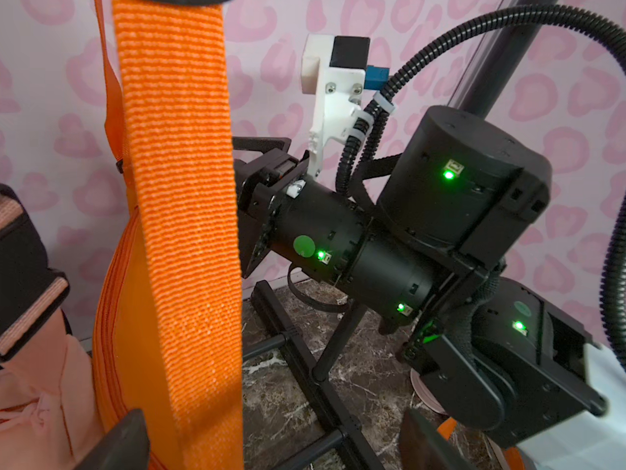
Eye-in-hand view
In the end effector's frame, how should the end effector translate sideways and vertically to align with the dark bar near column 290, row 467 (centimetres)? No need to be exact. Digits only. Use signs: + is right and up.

2, -34

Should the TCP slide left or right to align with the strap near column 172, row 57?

left

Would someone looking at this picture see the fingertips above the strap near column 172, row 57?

no

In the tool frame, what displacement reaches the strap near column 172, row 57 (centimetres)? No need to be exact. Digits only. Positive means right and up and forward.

-2, 9, 1

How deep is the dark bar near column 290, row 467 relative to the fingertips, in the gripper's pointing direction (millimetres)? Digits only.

189

